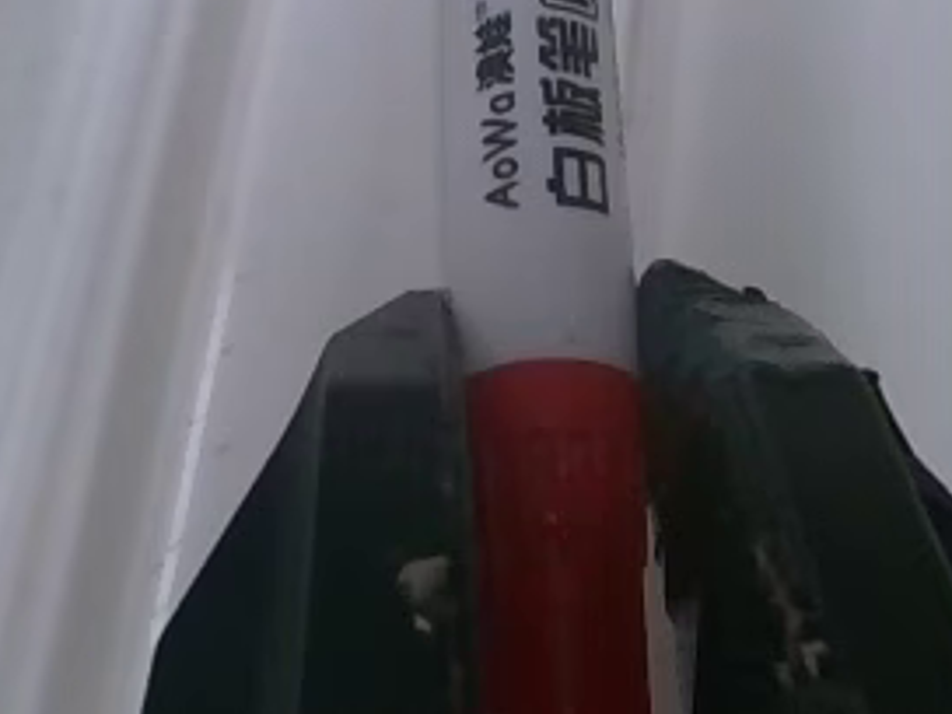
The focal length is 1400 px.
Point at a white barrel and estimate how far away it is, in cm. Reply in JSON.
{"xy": [519, 26], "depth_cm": 10.4}
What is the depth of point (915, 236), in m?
0.13
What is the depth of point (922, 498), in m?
0.07
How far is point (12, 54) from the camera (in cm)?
16.1
